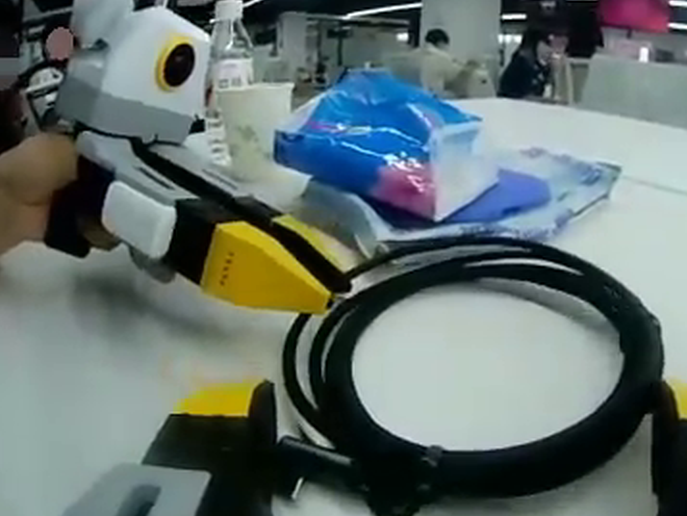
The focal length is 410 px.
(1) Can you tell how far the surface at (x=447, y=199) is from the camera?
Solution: 0.224 metres
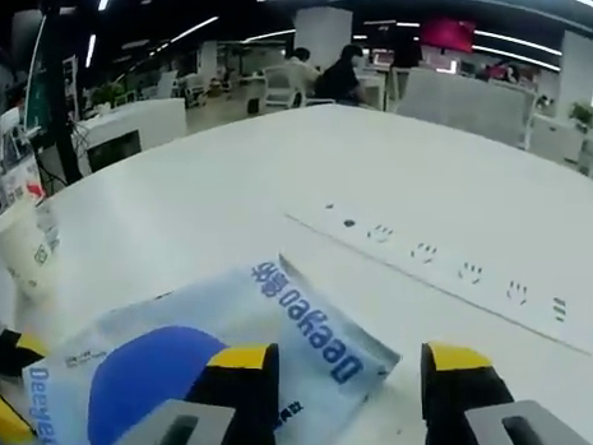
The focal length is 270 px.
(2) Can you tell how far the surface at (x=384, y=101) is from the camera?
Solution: 3.359 metres
